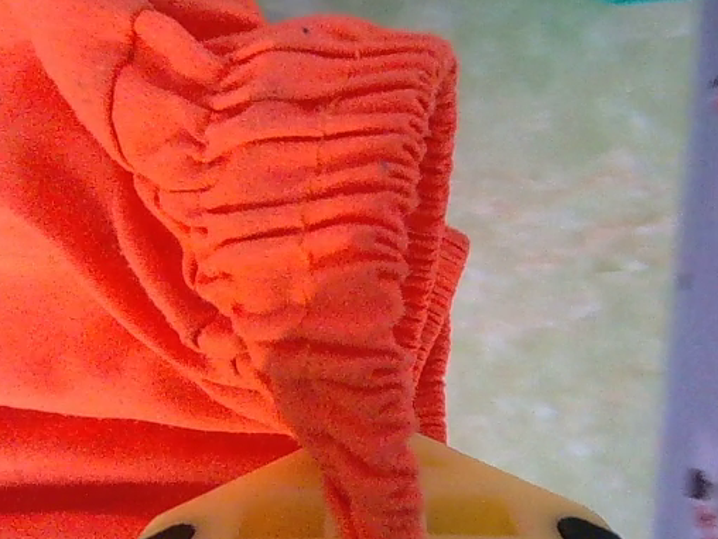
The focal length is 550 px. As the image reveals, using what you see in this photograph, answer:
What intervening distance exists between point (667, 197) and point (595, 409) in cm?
15.1

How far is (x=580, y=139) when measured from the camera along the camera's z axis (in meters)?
0.336

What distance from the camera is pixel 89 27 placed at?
0.099 metres

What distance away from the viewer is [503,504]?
6.9 centimetres

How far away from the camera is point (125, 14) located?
0.099 meters

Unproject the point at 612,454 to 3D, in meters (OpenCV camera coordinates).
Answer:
(0.170, 0.124, 0.371)

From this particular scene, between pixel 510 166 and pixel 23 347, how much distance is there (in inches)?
10.36

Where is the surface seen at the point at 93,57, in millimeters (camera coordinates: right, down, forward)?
(-48, -39, 99)

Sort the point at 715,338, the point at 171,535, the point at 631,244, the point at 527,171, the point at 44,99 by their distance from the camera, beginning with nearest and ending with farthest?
the point at 171,535, the point at 44,99, the point at 527,171, the point at 631,244, the point at 715,338

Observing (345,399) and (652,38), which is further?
(652,38)

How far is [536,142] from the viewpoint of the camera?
32.5 cm

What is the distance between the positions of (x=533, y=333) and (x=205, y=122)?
11.21 inches

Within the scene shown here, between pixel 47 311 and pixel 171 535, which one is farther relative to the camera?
pixel 47 311

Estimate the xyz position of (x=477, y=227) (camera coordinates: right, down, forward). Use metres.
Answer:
(0.068, -0.025, 0.316)

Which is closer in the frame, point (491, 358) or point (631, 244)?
point (491, 358)

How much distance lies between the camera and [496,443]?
33.6 cm

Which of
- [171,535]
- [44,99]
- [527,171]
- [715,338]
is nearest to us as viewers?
[171,535]

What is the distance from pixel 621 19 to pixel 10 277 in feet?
1.185

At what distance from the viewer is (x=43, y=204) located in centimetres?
12.7

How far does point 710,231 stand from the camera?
0.415m

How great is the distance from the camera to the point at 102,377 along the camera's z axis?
0.457ft

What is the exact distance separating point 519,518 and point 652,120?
361 millimetres

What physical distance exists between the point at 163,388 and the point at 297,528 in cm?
7.5
